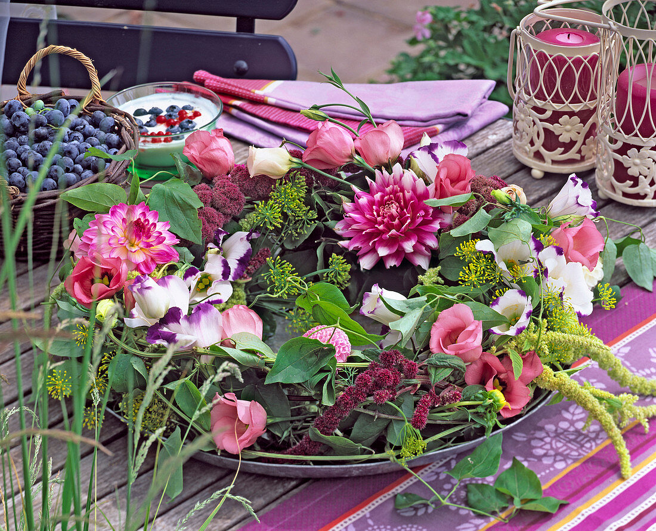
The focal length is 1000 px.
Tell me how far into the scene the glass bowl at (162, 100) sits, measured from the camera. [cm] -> 129.4 cm.
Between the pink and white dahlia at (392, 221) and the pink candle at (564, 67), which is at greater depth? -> The pink candle.
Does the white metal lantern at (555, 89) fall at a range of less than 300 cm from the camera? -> Yes.
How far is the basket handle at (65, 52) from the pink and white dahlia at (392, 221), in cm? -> 39.7 cm.
